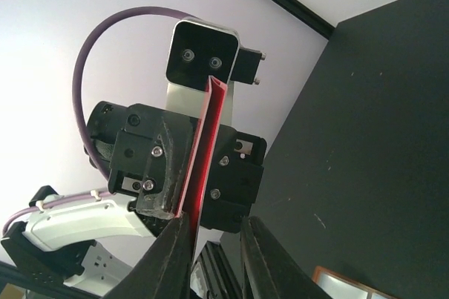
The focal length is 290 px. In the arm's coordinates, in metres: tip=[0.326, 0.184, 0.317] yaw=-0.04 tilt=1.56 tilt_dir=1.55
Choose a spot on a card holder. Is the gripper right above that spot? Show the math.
Card holder: at (361, 291)
Going straight down, the gripper lands: below the image
Gap right in the image ≈ -0.137 m
Gap up in the image ≈ 0.165 m
Image right, in the arm's axes = (cos(yaw), sin(yaw)) = (cos(-0.04), sin(-0.04)) = (0.999, -0.040)
Image up, in the arm's axes = (-sin(yaw), cos(yaw)) = (0.040, 0.999)
Move = gap right × image right + gap up × image up = -0.137 × (0.999, -0.040) + 0.165 × (0.040, 0.999) = (-0.130, 0.170) m
New position = tip + move = (0.326, 0.184) + (-0.130, 0.170) = (0.196, 0.354) m
Length of the move = √((-0.130)² + 0.170²) = 0.214 m
Lined up (within 0.02 m)? 0.214 ≥ 0.02, so no
